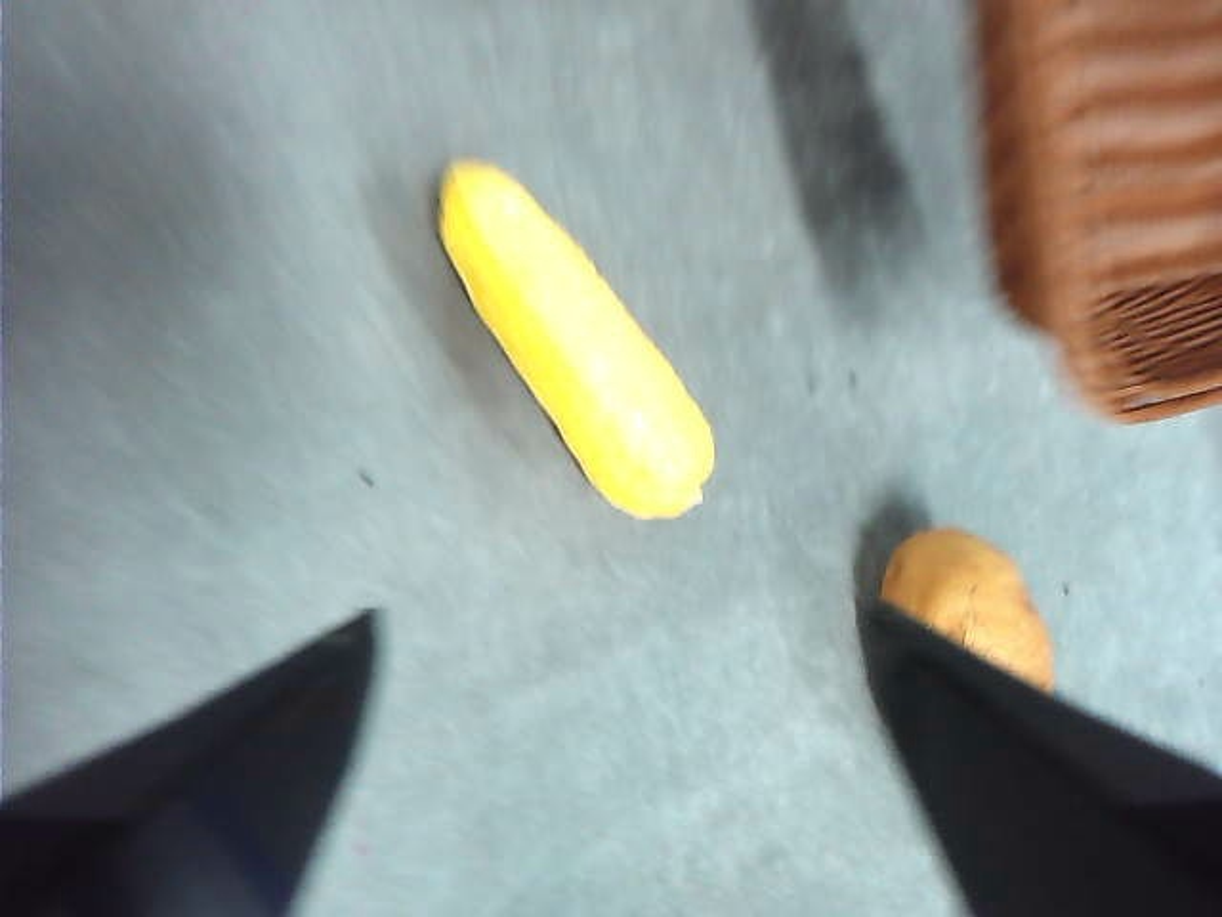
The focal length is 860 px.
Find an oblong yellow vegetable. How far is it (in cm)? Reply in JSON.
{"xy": [625, 415], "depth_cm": 27.9}
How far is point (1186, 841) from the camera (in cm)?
7.1
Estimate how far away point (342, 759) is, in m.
0.119
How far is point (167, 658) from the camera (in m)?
0.241
